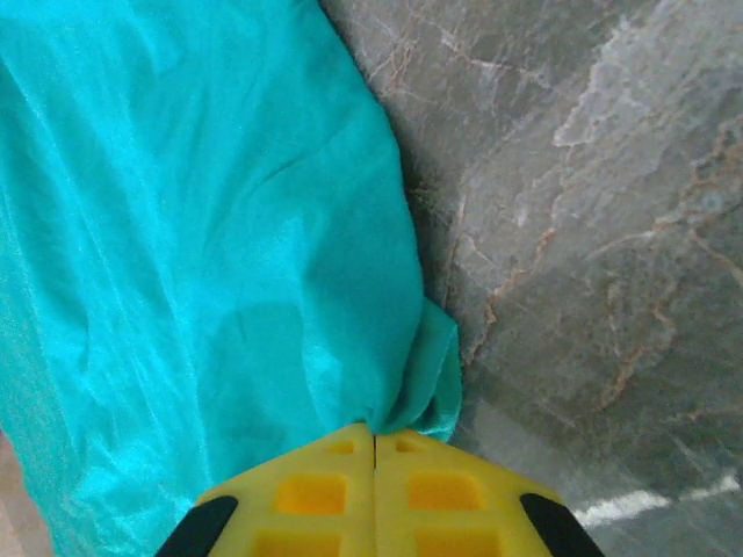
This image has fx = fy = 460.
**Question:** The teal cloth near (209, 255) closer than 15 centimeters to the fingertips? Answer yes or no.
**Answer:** Yes.

